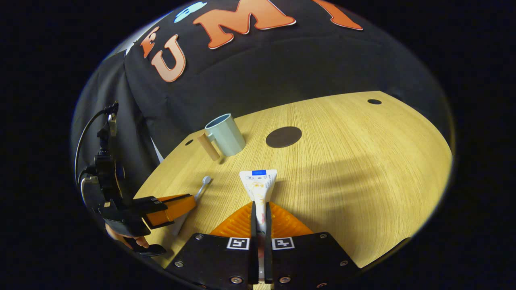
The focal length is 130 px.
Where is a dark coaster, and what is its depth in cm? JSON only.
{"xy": [285, 135], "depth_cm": 27.7}
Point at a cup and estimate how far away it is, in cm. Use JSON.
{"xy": [221, 128], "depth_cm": 25.0}
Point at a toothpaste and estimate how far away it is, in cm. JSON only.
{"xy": [259, 179], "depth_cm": 14.9}
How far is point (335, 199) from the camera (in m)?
0.123
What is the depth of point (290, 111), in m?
0.381
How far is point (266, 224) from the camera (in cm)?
9.1
